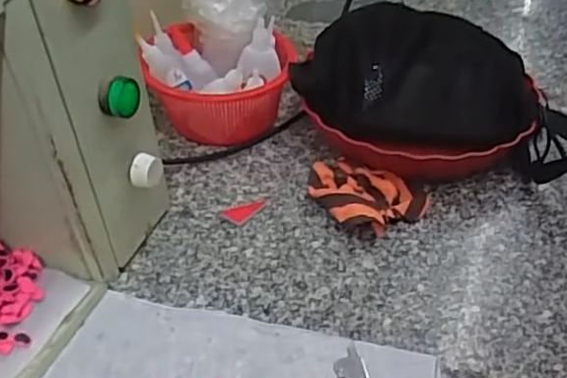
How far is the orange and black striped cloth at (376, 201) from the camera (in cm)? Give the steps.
Edges: (308, 179), (425, 213)
True span ≈ 11.2 cm
Apparent span = √((425 - 308)² + (213 - 179)²) = 122 px
Focal length ≈ 630 px
Depth = focal length · true span / apparent span = 630 · 11.2 / 122 = 57.8 cm
